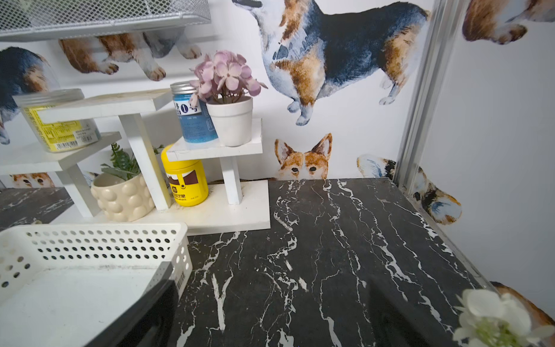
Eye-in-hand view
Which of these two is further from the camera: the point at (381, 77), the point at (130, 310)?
The point at (381, 77) sits farther back.
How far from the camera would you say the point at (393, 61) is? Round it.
About 44 centimeters.
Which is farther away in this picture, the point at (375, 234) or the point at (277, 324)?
The point at (375, 234) is further.
